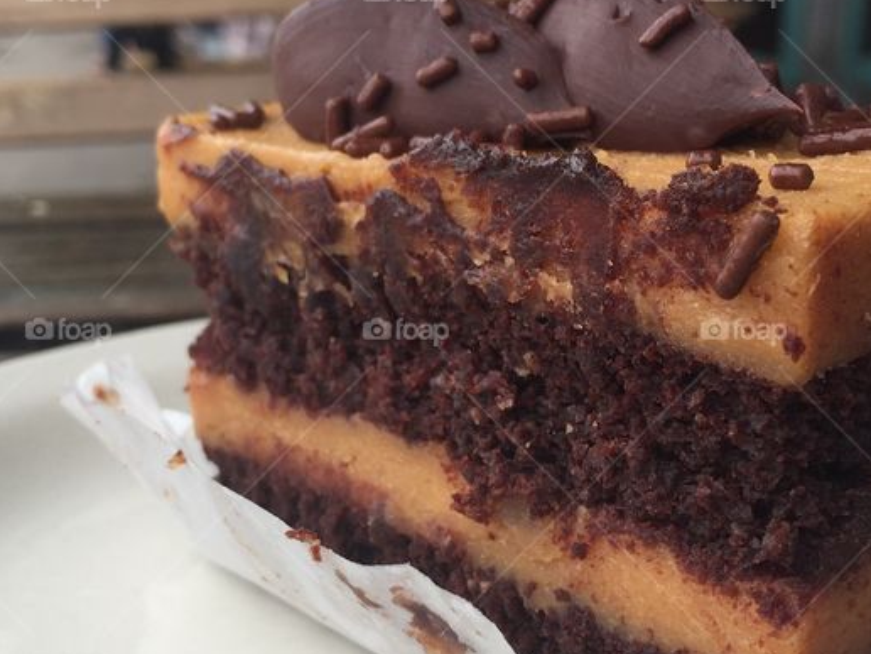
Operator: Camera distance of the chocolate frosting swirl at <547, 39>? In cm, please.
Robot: 24.3 cm
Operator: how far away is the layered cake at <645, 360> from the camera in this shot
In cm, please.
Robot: 22.7 cm
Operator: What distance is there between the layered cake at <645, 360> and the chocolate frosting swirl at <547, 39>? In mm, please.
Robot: 44 mm
